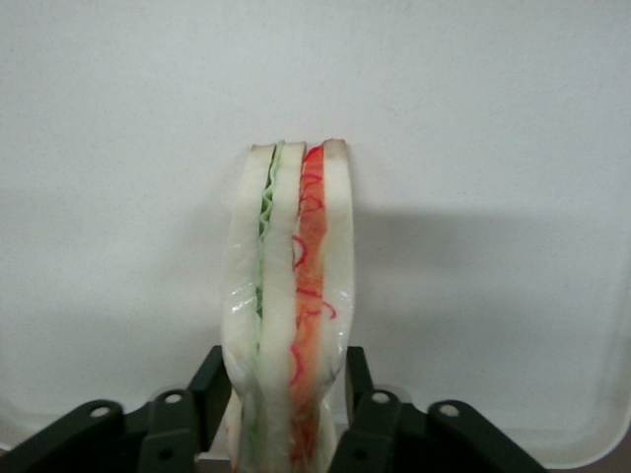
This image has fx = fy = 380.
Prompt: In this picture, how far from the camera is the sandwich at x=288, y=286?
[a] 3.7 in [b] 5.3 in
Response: b

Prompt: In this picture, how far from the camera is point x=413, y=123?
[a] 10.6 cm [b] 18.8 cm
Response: b

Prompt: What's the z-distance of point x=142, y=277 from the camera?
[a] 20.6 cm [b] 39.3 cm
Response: a

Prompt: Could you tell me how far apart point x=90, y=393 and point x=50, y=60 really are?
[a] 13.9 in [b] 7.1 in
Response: b

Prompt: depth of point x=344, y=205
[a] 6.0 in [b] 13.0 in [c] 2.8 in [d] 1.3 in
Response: a

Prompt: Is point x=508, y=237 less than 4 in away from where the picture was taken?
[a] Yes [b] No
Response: b

